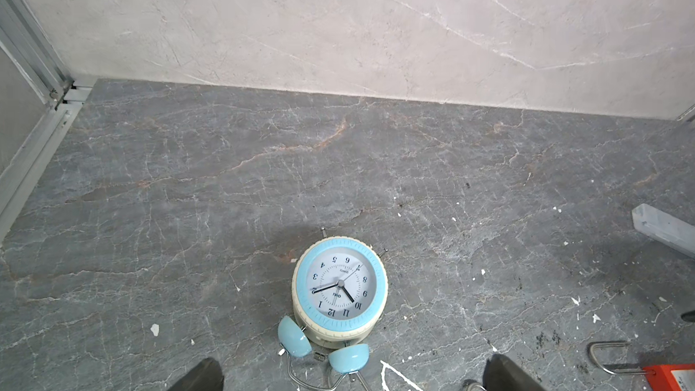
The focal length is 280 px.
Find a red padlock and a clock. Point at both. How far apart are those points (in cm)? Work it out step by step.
Red padlock: at (682, 388), depth ≈ 26.7 cm
Clock: at (339, 284), depth ≈ 23.9 cm
Offset across the image ≈ 33.9 cm
Depth offset = 26.7 - 23.9 = 2.8 cm
Total distance = sqrt(offset across the image^2 + depth offset^2) = sqrt(33.9^2 + 2.8^2) = 34.0 cm
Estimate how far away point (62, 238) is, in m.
0.27
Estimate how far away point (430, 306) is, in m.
0.29
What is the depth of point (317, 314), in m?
0.22
